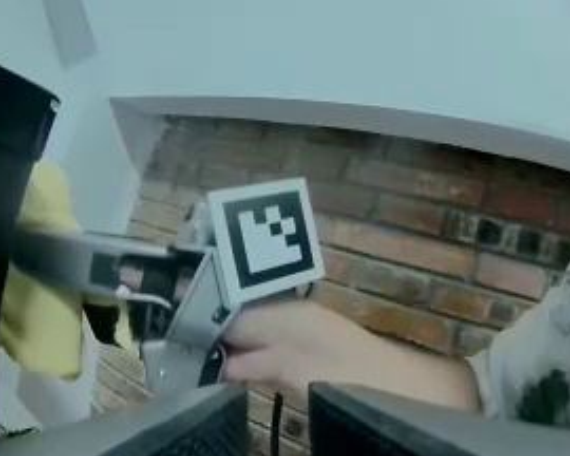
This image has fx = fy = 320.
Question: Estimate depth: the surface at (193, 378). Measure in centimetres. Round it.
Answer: 19 cm

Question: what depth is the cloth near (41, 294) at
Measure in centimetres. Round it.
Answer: 17 cm

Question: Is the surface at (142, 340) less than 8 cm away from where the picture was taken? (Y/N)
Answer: N

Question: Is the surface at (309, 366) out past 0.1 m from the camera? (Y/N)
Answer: Y

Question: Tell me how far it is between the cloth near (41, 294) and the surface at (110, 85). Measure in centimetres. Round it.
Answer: 61 cm

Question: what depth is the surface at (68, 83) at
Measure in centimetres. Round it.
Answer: 63 cm

